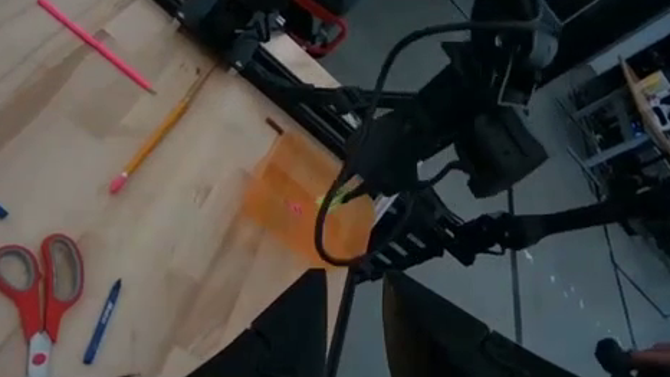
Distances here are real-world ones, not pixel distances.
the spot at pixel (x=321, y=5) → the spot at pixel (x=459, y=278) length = 1.65m
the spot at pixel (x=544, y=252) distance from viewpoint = 3.58m
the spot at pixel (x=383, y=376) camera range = 2.00m
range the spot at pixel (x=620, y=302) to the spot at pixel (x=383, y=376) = 3.26m
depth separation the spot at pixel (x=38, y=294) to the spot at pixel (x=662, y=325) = 4.33m
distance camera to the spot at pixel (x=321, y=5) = 2.46m
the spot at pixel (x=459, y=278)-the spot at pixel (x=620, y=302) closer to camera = The spot at pixel (x=459, y=278)
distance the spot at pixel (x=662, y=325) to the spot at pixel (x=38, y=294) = 5.77m
